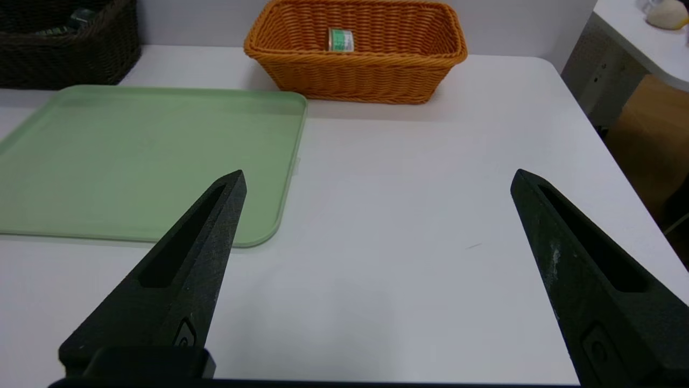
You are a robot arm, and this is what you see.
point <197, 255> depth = 3 in
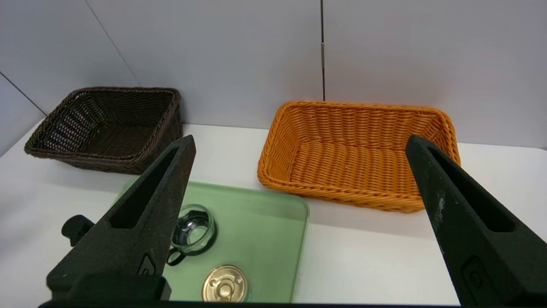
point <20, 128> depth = 30 in
